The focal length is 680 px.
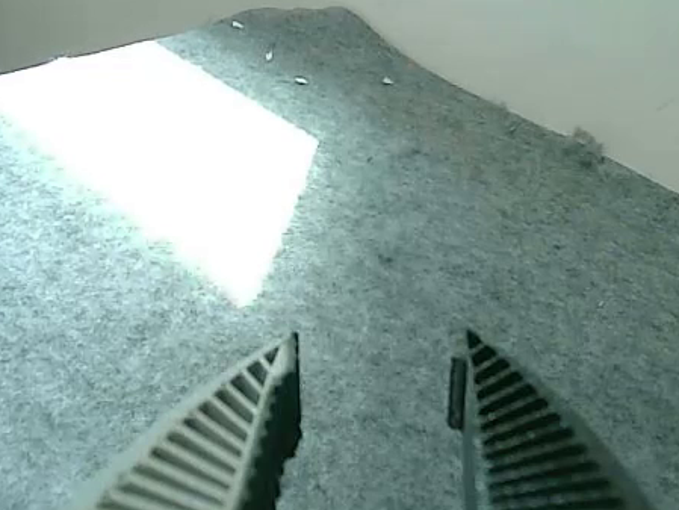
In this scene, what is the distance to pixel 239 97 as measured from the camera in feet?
1.49

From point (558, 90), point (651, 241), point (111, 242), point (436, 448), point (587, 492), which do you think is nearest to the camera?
point (587, 492)

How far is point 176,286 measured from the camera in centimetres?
30.9

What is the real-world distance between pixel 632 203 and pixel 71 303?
33.4 centimetres

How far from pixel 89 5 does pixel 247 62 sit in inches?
17.20

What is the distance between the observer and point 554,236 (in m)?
0.39

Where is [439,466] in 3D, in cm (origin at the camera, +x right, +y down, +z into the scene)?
(3.7, 7.9, 25.5)

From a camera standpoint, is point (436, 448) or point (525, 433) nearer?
point (525, 433)

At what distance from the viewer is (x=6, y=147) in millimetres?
371

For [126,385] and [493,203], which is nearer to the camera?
[126,385]

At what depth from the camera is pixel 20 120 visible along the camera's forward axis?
1.292ft

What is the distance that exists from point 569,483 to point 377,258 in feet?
0.85

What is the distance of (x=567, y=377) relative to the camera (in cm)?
30.1

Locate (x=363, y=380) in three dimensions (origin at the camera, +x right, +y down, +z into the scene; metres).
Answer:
(0.010, 0.052, 0.282)

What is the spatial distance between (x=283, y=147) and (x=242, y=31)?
16.7 cm

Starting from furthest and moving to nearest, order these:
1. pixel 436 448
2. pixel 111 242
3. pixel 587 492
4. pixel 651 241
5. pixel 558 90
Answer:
pixel 558 90
pixel 651 241
pixel 111 242
pixel 436 448
pixel 587 492

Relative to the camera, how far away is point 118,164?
14.77 inches

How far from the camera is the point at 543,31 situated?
46.8cm

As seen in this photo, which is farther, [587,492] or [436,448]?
[436,448]

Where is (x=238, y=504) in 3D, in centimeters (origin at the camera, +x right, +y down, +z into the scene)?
(-1.3, 3.2, 8.8)

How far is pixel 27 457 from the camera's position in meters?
0.24

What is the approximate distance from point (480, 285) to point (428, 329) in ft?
0.15

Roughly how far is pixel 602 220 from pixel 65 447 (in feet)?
1.04
